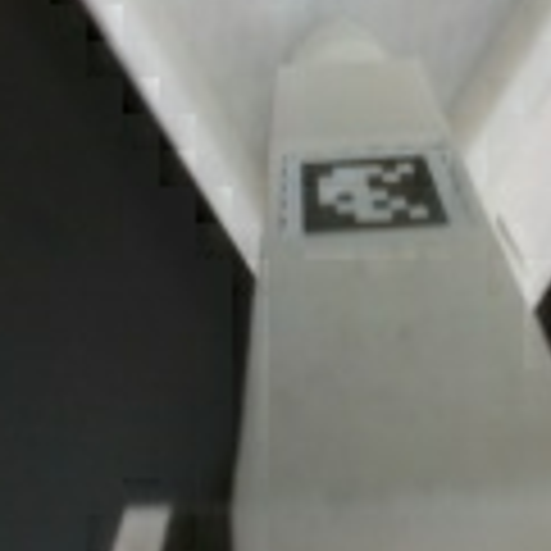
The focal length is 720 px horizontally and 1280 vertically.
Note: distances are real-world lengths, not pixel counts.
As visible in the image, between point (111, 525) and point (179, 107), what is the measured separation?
0.271ft

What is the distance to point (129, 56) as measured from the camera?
15.9cm

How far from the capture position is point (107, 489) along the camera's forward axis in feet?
0.69

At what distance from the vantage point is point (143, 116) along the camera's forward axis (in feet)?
0.62

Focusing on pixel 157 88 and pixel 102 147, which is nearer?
pixel 157 88

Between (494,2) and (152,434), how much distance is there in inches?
4.49

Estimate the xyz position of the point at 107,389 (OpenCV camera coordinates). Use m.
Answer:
(-0.046, 0.017, 0.204)

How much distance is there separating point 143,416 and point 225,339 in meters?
0.03

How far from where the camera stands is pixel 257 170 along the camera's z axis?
0.18m

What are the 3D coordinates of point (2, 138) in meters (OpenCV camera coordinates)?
(-0.069, -0.020, 0.192)

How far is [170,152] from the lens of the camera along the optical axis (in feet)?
0.63

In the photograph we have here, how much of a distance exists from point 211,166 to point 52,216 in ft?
0.18

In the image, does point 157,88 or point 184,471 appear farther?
point 184,471

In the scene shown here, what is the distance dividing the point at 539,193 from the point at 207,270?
8.8 centimetres

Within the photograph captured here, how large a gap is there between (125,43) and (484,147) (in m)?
0.08

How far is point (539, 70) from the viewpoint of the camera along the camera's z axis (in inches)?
6.30

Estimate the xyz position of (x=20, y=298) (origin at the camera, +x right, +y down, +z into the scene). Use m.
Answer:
(-0.067, 0.003, 0.200)

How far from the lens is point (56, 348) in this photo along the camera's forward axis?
0.20 meters

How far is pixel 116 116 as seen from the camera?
19.0cm

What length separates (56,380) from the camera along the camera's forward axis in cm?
20.4
